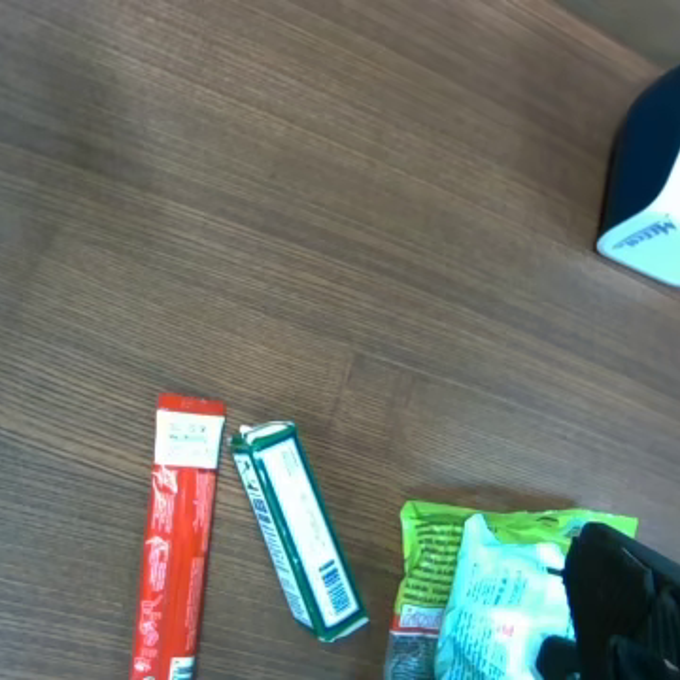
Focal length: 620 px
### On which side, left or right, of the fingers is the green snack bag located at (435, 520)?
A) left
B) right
B

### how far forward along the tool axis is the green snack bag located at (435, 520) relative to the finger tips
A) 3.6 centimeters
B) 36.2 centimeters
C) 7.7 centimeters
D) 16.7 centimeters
D

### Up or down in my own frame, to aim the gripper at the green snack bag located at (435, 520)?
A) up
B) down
B

